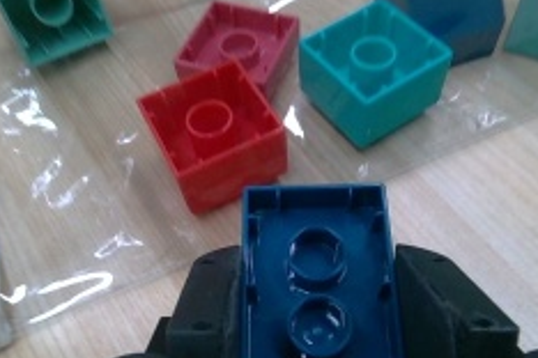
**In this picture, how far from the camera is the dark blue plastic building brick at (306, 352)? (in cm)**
The depth is 8.6 cm.

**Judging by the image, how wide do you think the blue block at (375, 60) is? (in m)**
Looks like 0.037 m.

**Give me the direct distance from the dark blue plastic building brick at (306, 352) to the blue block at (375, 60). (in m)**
roughly 0.098 m

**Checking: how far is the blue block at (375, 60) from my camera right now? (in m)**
That's 0.147 m.

